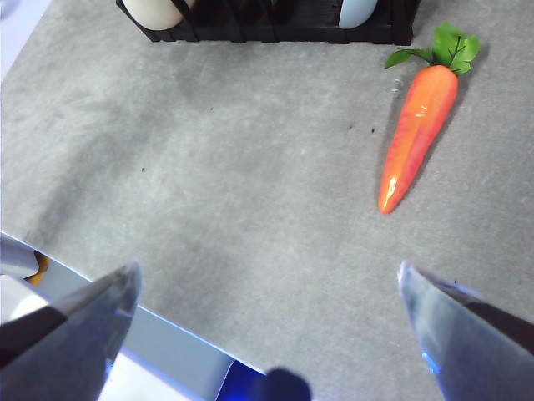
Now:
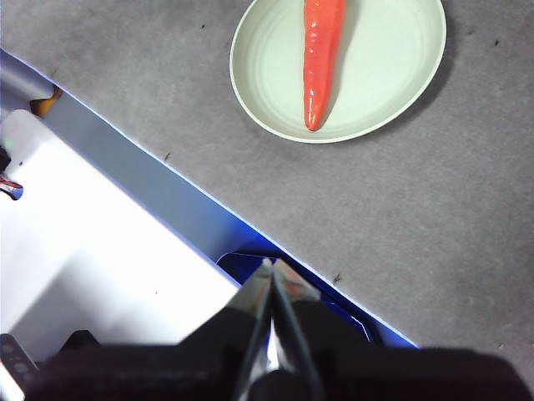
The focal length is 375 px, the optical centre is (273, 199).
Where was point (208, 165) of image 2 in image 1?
[160, 291]
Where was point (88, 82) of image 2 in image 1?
[54, 238]
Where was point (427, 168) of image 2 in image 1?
[341, 251]
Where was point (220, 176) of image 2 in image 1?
[172, 299]
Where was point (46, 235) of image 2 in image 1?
hidden
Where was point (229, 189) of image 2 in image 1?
[180, 309]
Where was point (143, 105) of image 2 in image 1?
[101, 248]
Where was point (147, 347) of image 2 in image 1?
on the gripper
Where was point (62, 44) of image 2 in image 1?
[32, 210]
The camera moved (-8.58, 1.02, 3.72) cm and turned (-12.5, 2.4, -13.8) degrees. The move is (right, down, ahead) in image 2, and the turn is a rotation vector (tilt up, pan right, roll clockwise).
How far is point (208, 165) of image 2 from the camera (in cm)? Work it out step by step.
Match in image 1: (160, 291)
Lens distortion: small
With the camera's turn undone = (160, 291) rotated by (12.5, -2.4, 13.8) degrees = (136, 178)
Shift in x = 136 - 208 = -72 px
Pixels from centre = 136 - 273 = -137 px
Depth = (focal length · move right - pixels from centre · move ahead) / shift = (375 · (-8.58) - (-137) · 3.72) / (-72) = (-3217.5 - (-509.64)) / (-72) = -2707.86 / (-72) = 37.6 cm
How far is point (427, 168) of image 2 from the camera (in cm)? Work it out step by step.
Match in image 1: (341, 251)
Lens distortion: small
With the camera's turn undone = (341, 251) rotated by (12.5, -2.4, 13.8) degrees = (320, 182)
Shift in x = 320 - 427 = -107 px
Pixels from centre = 320 - 273 = 47 px
Depth = (focal length · move right - pixels from centre · move ahead) / shift = (375 · (-8.58) - 47 · 3.72) / (-107) = (-3217.5 - 174.84) / (-107) = -3392.34 / (-107) = 31.7 cm
